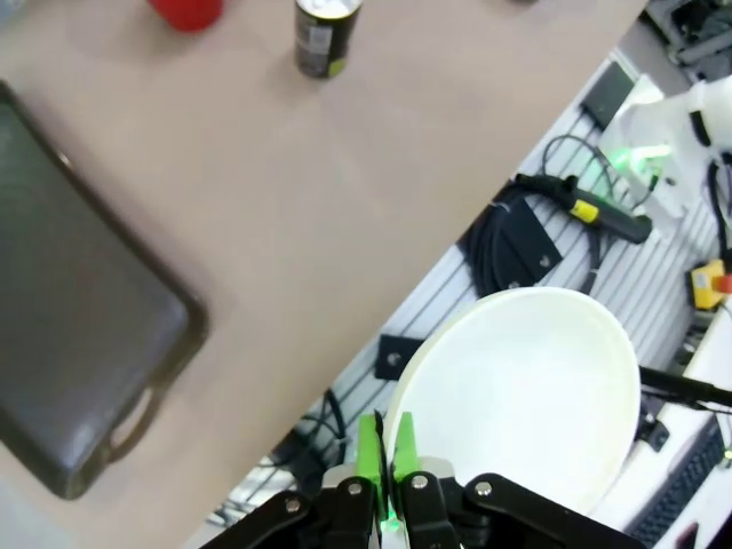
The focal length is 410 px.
Q: Which is the more distant of point (225, 141) and point (530, 318)?
A: point (225, 141)
Q: Let me check the distance from point (127, 48) to point (530, 318). Answer in m. Roughly is fine.
A: 0.42
Q: Work out whether point (559, 70) or point (583, 318) is the more distant one.
A: point (559, 70)
Q: depth from camera for point (127, 48)
Answer in m. Roughly is fine.
A: 0.32
